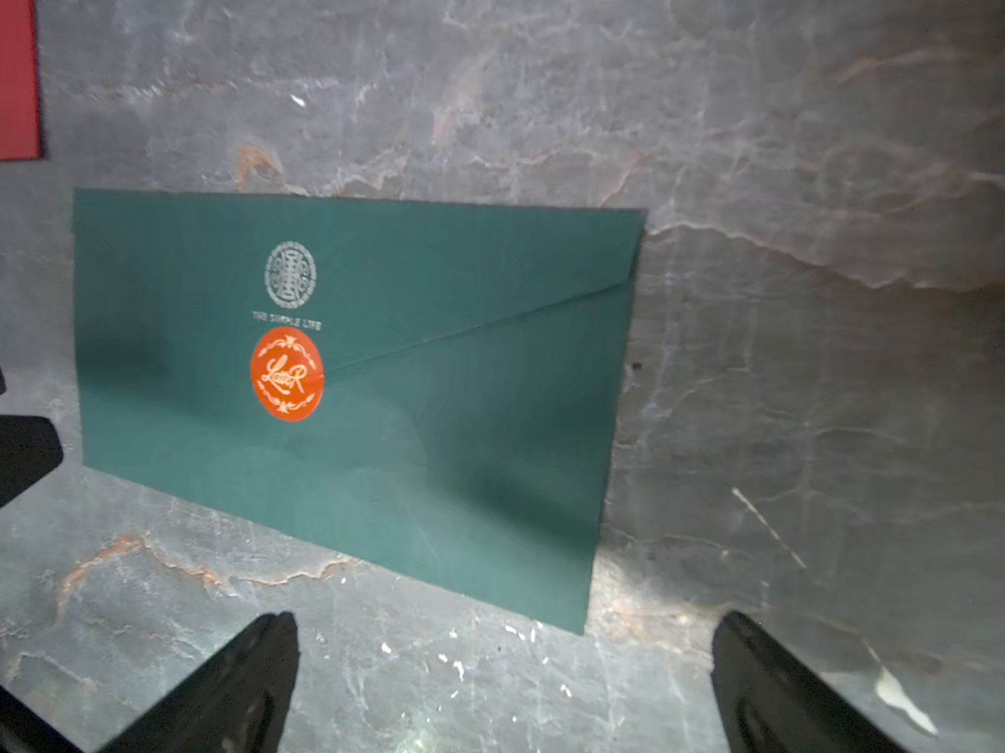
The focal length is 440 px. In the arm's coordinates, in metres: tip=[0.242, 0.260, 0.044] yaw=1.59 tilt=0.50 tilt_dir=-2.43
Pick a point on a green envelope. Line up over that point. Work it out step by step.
Green envelope: at (456, 314)
Going straight down, the gripper lands at: (545, 560)
Gap right in the image: about -0.028 m
Gap up in the image: about 0.068 m
Image right, in the arm's axes = (cos(yaw), sin(yaw)) = (cos(1.59), sin(1.59)) = (-0.019, 1.000)
Image up, in the arm's axes = (-sin(yaw), cos(yaw)) = (-1.000, -0.019)
Move = gap right * image right + gap up * image up = -0.028 * (-0.019, 1.000) + 0.068 * (-1.000, -0.019) = (-0.067, -0.029) m
Goal = tip + move = (0.242, 0.260) + (-0.067, -0.029) = (0.175, 0.231) m
Length of the move = sqrt((-0.067)^2 + (-0.029)^2) = 0.073 m
Lined up already (within 0.02 m)? 0.073 >= 0.02, so no
